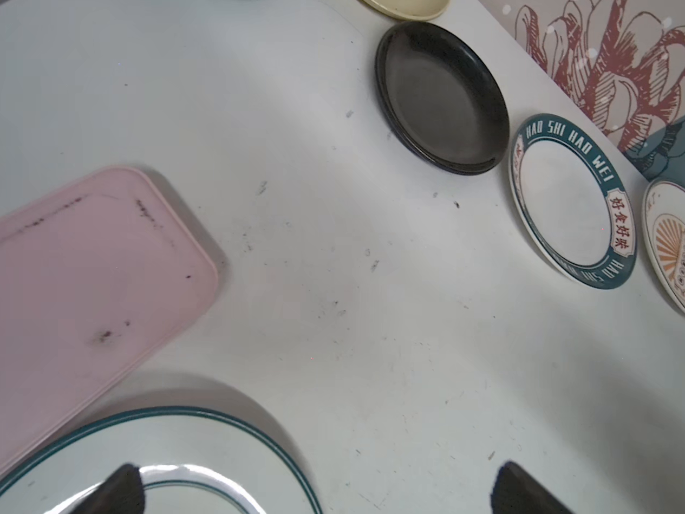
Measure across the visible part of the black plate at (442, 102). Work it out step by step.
Real size ≈ 14.8 cm
Edges: (388, 30), (491, 167)
Size in the image = √((491 − 388)² + (167 − 30)²) = 171 px
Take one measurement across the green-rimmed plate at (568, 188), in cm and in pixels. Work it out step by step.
Real size ≈ 18.1 cm
Edges: (526, 120), (619, 285)
Size in the image = √((619 − 526)² + (285 − 120)²) = 189 px
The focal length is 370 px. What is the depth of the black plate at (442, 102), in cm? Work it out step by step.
Depth = focal length × real size / size in the image = 370 × 14.8 / 171 = 32.0 cm
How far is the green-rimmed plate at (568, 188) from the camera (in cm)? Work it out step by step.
Depth = focal length × real size / size in the image = 370 × 18.1 / 189 = 35.4 cm
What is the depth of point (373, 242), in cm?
28.2
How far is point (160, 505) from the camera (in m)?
0.189
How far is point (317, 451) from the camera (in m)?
0.226
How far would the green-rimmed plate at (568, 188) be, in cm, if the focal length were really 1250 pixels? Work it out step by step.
Depth = focal length × real size / size in the image = 1250 × 18.1 / 189 = 119.7 cm
